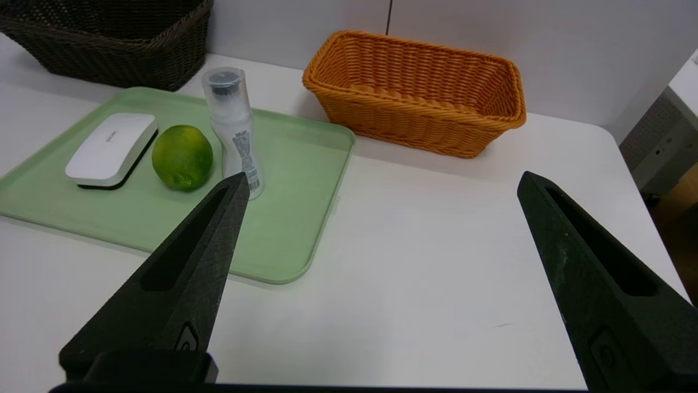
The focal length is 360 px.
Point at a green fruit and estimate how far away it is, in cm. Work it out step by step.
Pixel: (182, 152)
Edges: (182, 125), (182, 190)
Apparent span = 190 - 125 = 65 px
Actual span ≈ 7.6 cm
Distance = focal length * actual span / apparent span = 360 * 7.6 / 65 = 42.1 cm
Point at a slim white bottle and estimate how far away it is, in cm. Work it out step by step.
Pixel: (224, 79)
Edges: (218, 137), (252, 130)
Apparent span = sqrt((252 - 218)^2 + (137 - 130)^2) = 35 px
Actual span ≈ 3.4 cm
Distance = focal length * actual span / apparent span = 360 * 3.4 / 35 = 35.0 cm
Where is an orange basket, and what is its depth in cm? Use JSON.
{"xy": [379, 75], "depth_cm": 59.8}
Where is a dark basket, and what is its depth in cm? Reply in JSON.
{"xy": [120, 42], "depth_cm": 47.5}
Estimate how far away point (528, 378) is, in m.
0.31
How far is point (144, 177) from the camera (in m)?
0.44
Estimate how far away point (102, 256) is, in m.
0.36
